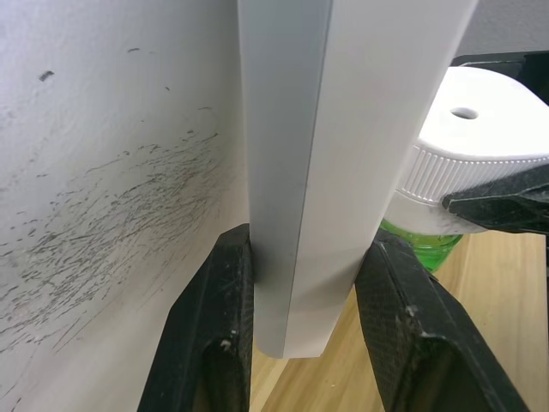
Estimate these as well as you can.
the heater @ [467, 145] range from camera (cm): 10.1
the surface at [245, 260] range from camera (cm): 7.6
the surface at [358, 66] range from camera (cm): 5.2
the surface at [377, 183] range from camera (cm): 6.4
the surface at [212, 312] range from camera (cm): 6.3
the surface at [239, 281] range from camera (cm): 6.9
